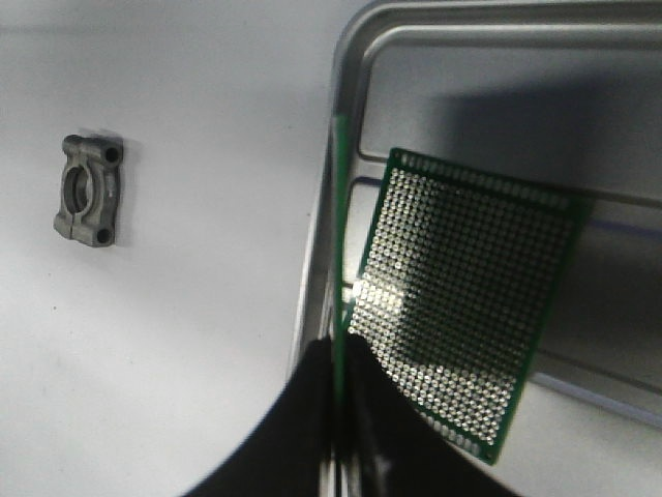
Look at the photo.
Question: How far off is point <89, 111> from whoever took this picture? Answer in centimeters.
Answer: 26.8cm

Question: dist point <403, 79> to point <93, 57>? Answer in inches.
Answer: 7.2in

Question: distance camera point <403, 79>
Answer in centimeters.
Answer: 16.0cm

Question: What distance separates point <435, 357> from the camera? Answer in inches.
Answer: 6.1in

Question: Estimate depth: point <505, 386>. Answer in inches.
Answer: 5.7in

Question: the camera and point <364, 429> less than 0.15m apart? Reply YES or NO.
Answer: YES

